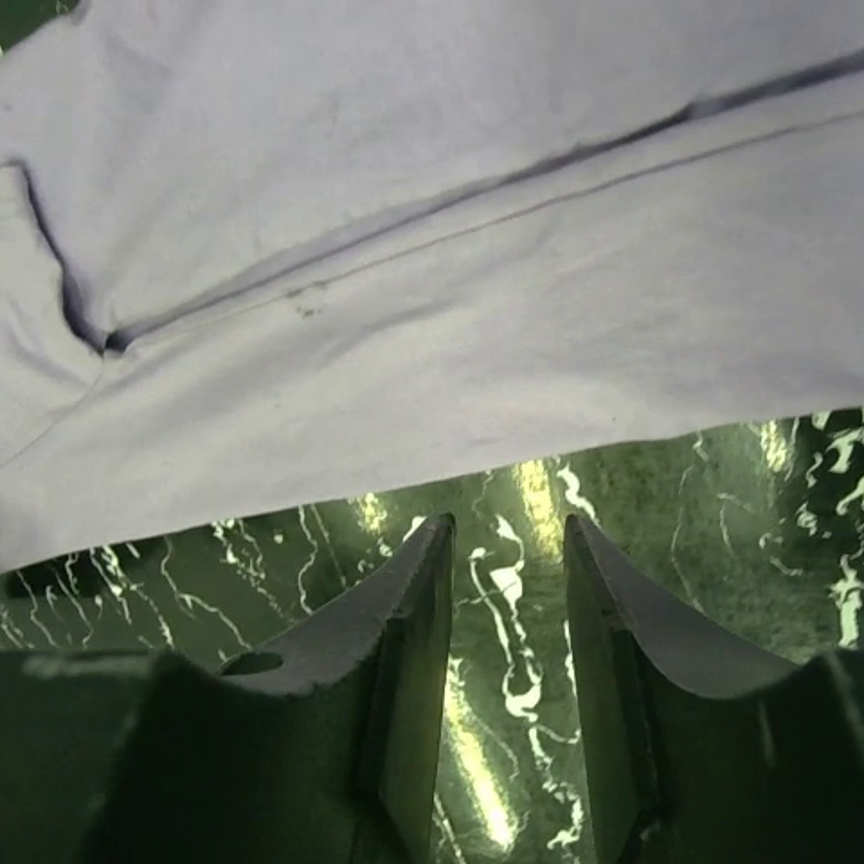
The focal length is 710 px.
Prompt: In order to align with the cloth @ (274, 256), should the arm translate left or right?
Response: left

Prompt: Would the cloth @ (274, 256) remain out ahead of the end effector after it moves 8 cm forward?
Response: Yes.

